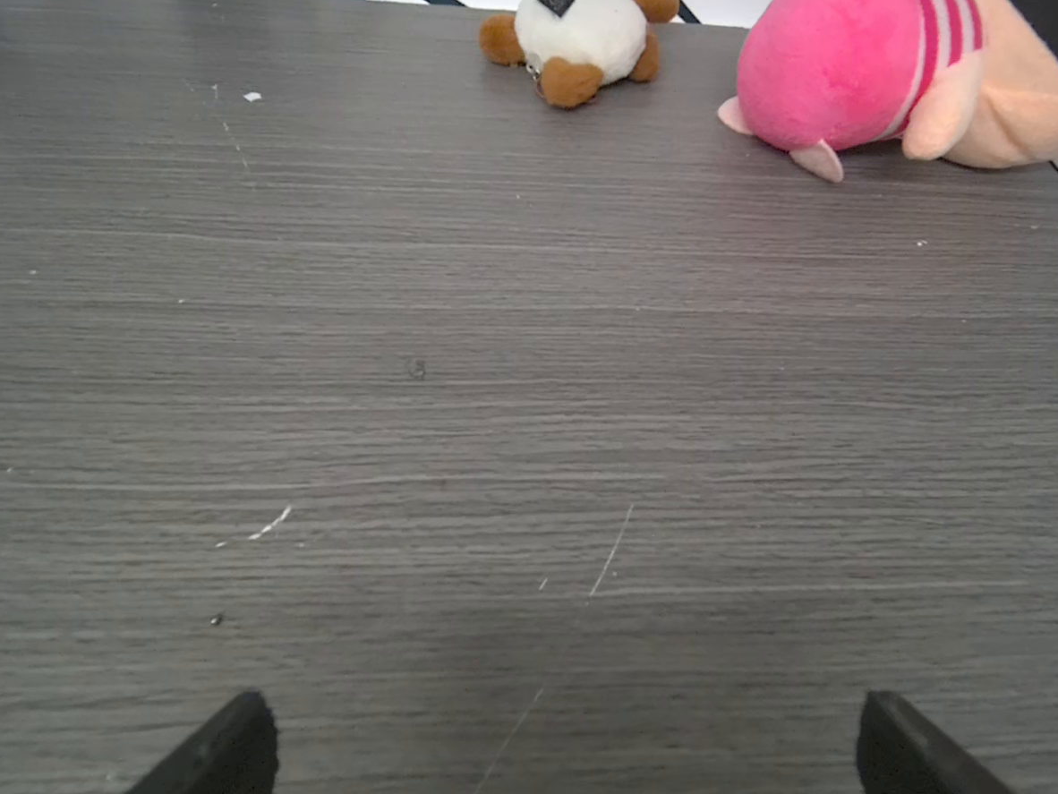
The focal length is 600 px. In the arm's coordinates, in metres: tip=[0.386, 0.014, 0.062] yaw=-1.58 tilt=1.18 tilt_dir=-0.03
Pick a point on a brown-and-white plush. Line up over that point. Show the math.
Brown-and-white plush: pixel (575, 33)
Spot straight below the gripper: (552, 784)
Offset right in the image ~ 0.008 m
Offset up in the image ~ 0.284 m
Image right, in the arm's axes = (cos(yaw), sin(yaw)) = (cos(-1.58), sin(-1.58)) = (-0.009, -1.000)
Image up, in the arm's axes = (-sin(yaw), cos(yaw)) = (1.000, -0.009)
Move = offset right * image right + offset up * image up = 0.008 * (-0.009, -1.000) + 0.284 * (1.000, -0.009) = (0.284, -0.011) m
New position = tip + move = (0.386, 0.014) + (0.284, -0.011) = (0.670, 0.003) m
Distance to move = sqrt(0.284**2 + (-0.011)**2) = 0.284 m
Lined up before the move (within 0.02 m)? 0.284 >= 0.02, so no
